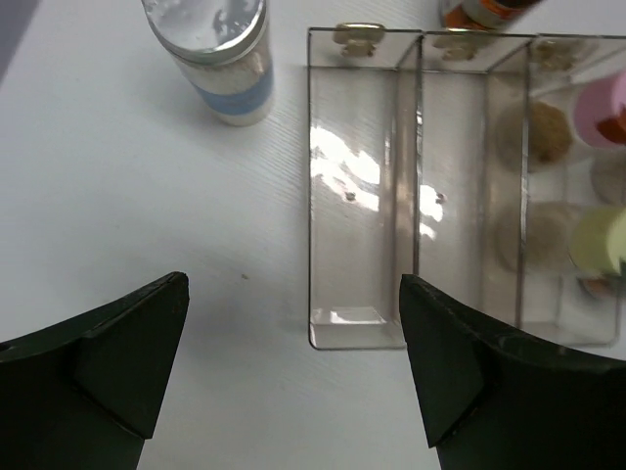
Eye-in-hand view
Prompt: Tell me the sideways offset of the tray near (412, 188) relative to the end effector. Reply in plain English.
Response: Laterally, the tray near (412, 188) lies away from the gripper tips by 0.10 meters right.

Prompt: How far away from the viewer does the silver-lidded bottle near (216, 39) sit? Reply in plain English.
Response: From the look of it, the silver-lidded bottle near (216, 39) is 0.17 meters from the camera.

Prompt: How far in the gripper's pointing direction does the tray near (412, 188) lie beyond the fingertips? Reply in plain English.
Response: Counting only the direction the gripper points, the tray near (412, 188) is ahead of the jaw tips by 0.16 meters.

Prompt: Looking at the gripper, is the silver-lidded bottle near (216, 39) off to its left or its right? Reply in plain English.
Response: The silver-lidded bottle near (216, 39) lies to the gripper's left.

